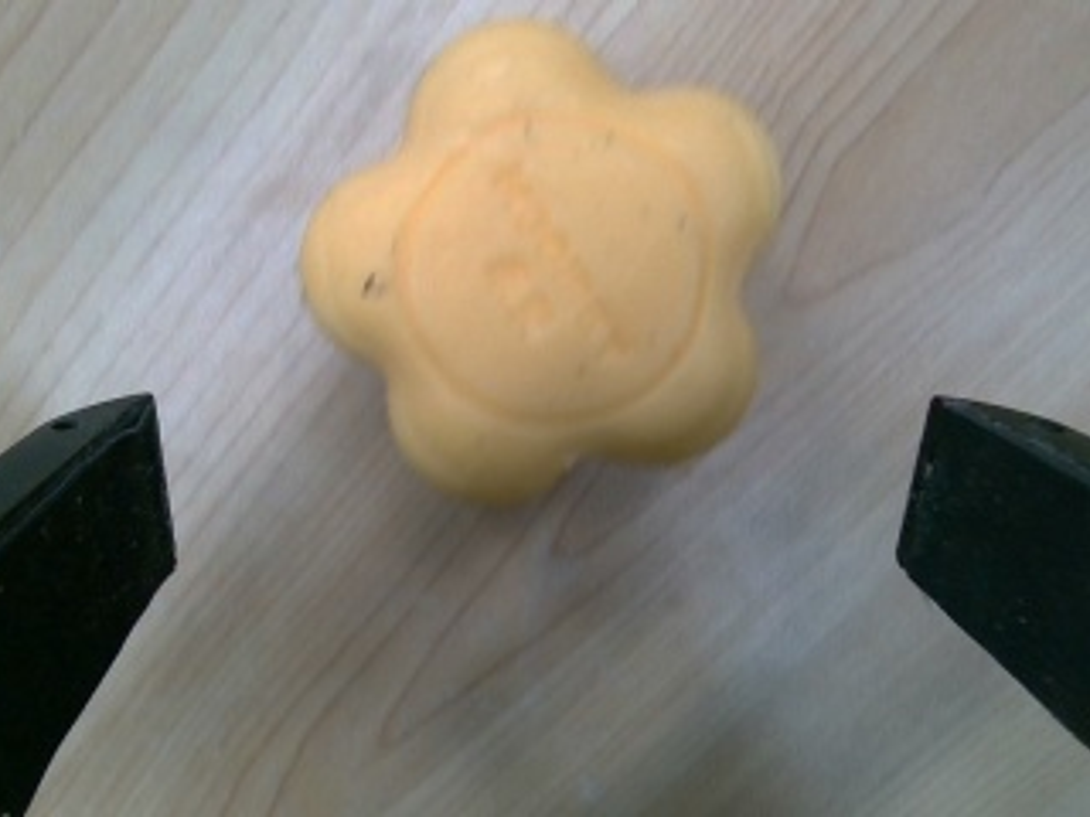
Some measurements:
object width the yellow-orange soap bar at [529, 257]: 5.8 cm
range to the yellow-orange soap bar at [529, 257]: 8.8 cm
